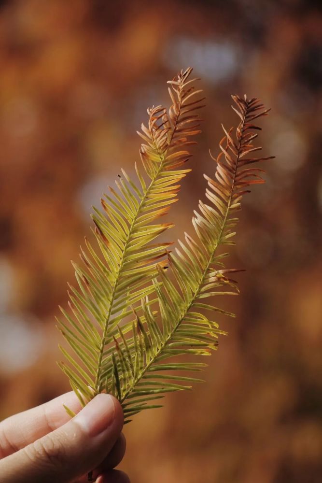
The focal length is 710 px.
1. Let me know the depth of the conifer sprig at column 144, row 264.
220 millimeters
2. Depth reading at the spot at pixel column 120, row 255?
218 millimeters
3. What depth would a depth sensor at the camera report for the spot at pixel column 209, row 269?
214 millimeters
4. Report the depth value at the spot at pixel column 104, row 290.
221 millimeters
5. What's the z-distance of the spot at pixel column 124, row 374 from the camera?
220 millimeters
